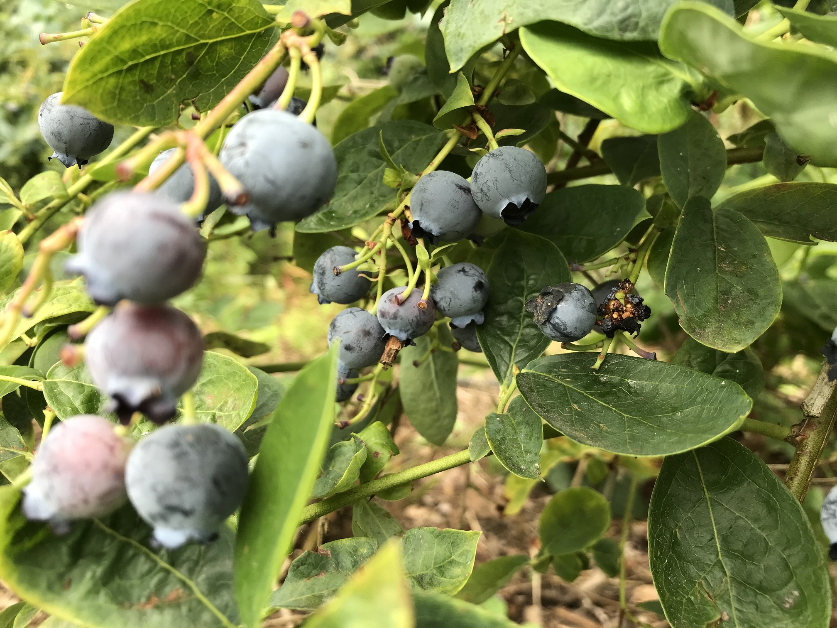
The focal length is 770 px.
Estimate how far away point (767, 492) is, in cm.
16.3
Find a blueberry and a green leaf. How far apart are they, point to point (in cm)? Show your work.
Blueberry: at (138, 248), depth ≈ 9.2 cm
Green leaf: at (636, 413), depth ≈ 15.0 cm
Difference across the image ≈ 8.1 cm
Depth difference = 15.0 - 9.2 = 5.8 cm
Straight-line distance = √(difference across the image² + depth difference²) = √(8.1² + 5.8²) = 10.0 cm
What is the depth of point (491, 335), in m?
0.18
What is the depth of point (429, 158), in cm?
18.7
